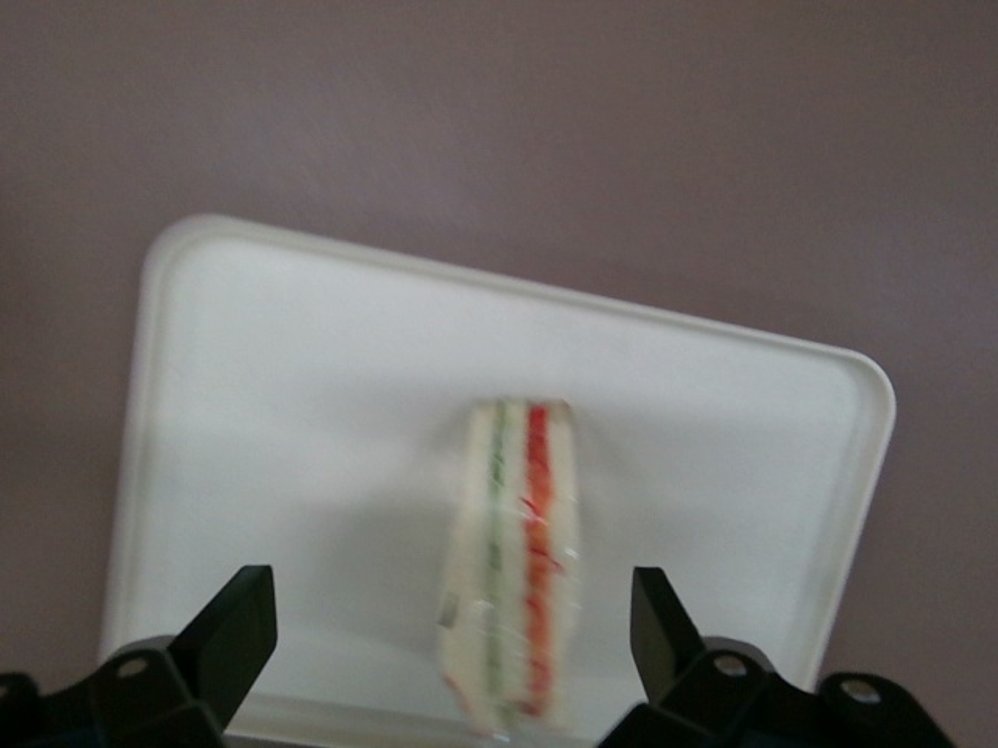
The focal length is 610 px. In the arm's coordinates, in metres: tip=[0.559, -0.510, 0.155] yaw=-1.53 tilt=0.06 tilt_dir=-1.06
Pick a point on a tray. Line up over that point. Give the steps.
Tray: at (314, 370)
Going straight down, the gripper lands at: (462, 442)
Error right in the picture ≈ -0.073 m
Error up in the picture ≈ 0.039 m
Picture right, in the arm's axes = (cos(yaw), sin(yaw)) = (cos(-1.53), sin(-1.53)) = (0.041, -0.999)
Picture up, in the arm's axes = (-sin(yaw), cos(yaw)) = (0.999, 0.041)
Move = error right * picture right + error up * picture up = -0.073 * (0.041, -0.999) + 0.039 * (0.999, 0.041) = (0.036, 0.075) m
Goal = tip + move = (0.559, -0.510) + (0.036, 0.075) = (0.595, -0.435) m
Distance to move = sqrt(0.036^2 + 0.075^2) = 0.083 m
Lined up already (within 0.02 m)? 0.083 >= 0.02, so no
